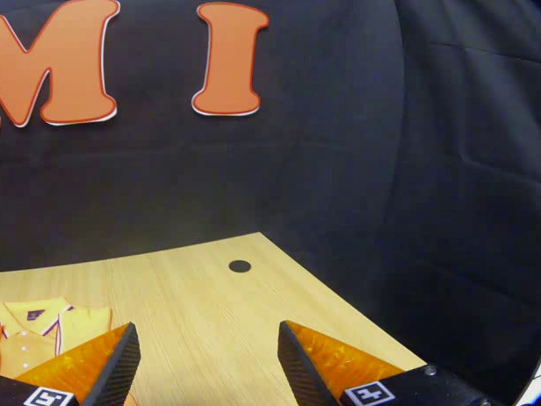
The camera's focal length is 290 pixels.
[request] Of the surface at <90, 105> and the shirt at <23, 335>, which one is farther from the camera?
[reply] The surface at <90, 105> is more distant.
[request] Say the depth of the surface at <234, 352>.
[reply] Looks like 38.5 centimetres.
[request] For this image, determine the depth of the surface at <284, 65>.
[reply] Around 58.8 centimetres.
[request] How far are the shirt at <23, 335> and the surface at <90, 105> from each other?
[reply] Estimated: 50.3 centimetres.
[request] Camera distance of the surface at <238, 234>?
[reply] Depth: 77.1 centimetres.
